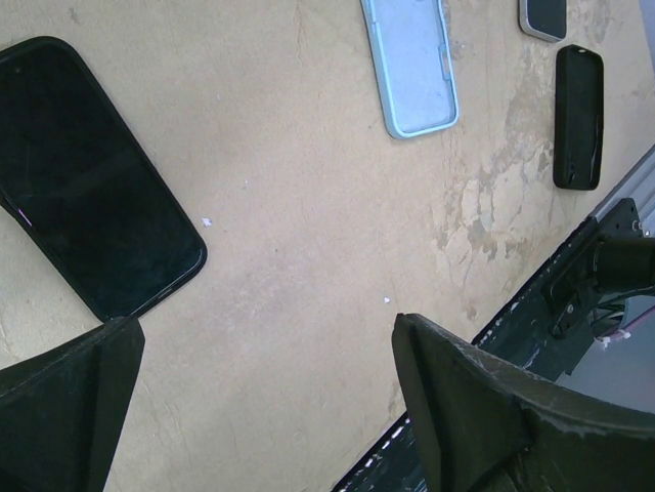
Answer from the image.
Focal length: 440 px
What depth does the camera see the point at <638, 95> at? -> 0.59 meters.
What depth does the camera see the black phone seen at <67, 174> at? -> 0.22 meters.
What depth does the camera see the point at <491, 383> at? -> 0.09 meters.
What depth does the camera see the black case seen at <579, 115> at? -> 0.50 meters.
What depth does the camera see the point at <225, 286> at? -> 0.29 meters.
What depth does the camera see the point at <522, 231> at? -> 0.47 meters.
